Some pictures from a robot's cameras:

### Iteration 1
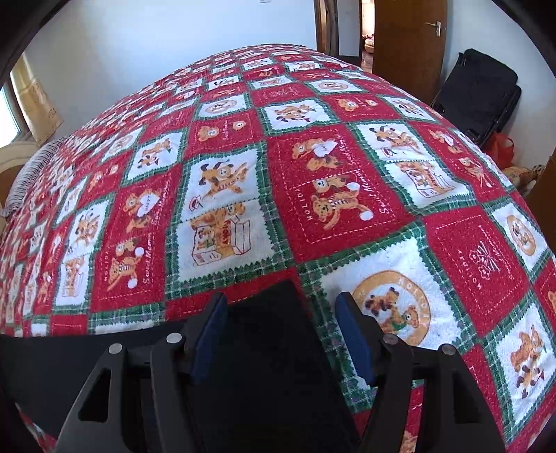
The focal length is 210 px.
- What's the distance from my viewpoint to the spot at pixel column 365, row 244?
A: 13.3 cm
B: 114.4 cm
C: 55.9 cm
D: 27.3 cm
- A
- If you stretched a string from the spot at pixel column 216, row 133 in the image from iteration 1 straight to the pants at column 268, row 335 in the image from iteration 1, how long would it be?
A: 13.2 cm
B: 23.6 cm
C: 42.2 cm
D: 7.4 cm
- B

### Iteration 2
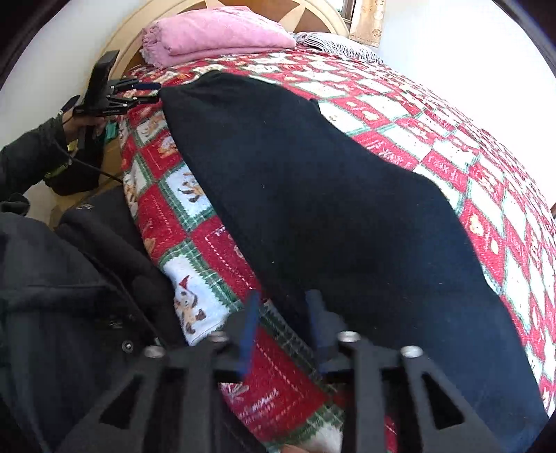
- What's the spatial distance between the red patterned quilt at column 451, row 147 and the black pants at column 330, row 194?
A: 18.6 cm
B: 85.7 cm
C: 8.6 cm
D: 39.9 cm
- D

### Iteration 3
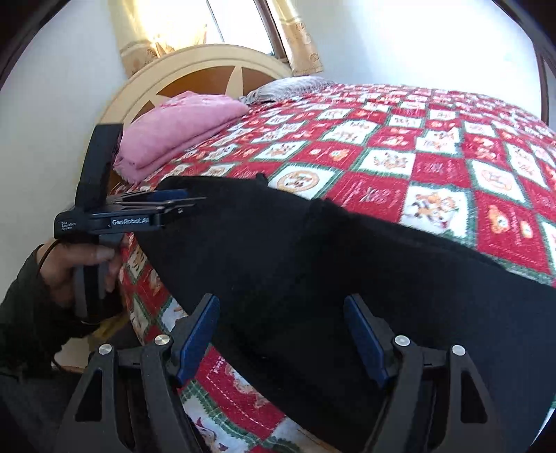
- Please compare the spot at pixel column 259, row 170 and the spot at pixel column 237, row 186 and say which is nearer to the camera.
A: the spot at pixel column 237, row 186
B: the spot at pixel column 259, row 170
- A

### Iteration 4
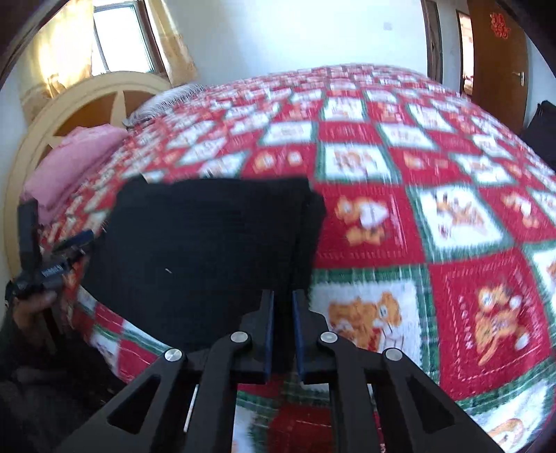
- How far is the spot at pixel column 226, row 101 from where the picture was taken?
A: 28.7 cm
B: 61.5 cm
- B
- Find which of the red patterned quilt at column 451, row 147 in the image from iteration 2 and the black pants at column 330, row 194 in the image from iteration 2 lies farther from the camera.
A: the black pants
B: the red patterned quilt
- B
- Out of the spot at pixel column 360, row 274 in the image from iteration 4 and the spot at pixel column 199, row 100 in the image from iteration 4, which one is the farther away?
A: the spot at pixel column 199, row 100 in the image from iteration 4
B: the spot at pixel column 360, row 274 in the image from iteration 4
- A
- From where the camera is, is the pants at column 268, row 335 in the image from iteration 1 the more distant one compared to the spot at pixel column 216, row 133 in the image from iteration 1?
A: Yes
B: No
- B
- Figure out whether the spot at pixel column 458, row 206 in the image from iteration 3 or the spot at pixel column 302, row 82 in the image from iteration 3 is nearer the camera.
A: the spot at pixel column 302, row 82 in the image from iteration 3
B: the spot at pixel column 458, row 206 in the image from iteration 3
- B
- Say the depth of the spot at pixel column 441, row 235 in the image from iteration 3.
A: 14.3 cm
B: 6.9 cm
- A
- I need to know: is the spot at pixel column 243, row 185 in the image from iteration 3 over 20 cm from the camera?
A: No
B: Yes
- B
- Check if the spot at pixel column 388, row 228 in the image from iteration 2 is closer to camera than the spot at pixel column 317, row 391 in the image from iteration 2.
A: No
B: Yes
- A
